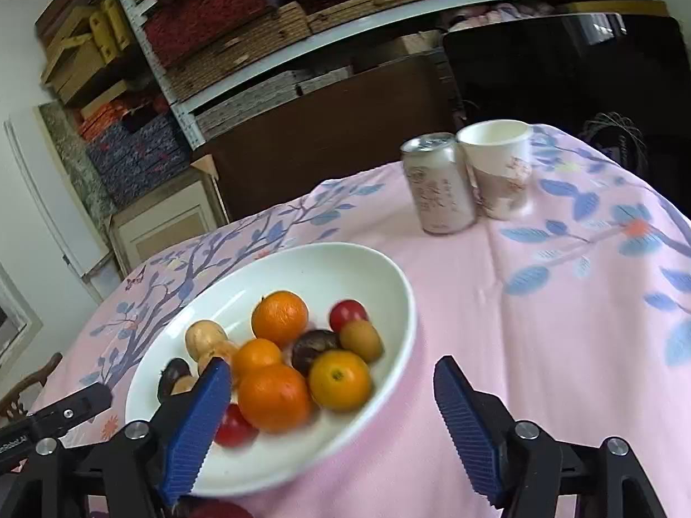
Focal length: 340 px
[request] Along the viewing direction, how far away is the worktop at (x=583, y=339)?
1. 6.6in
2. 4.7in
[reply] 1.
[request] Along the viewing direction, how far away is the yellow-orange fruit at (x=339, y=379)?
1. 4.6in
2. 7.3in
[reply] 2.
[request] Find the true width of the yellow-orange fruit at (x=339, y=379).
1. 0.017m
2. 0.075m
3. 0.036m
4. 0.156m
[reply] 3.
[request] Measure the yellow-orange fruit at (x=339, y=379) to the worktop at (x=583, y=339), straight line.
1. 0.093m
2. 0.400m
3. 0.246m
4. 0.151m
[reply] 4.
